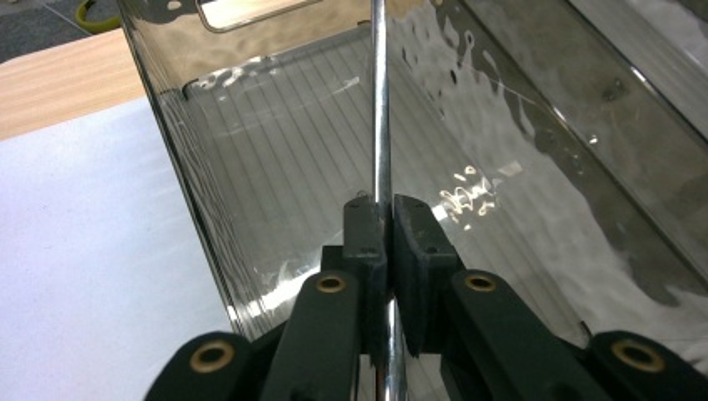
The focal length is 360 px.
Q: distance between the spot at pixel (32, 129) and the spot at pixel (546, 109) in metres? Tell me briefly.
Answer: Around 0.312m, point to point.
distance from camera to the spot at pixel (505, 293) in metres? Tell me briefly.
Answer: 0.067m, roughly.
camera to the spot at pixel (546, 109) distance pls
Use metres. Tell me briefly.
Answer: 0.157m.
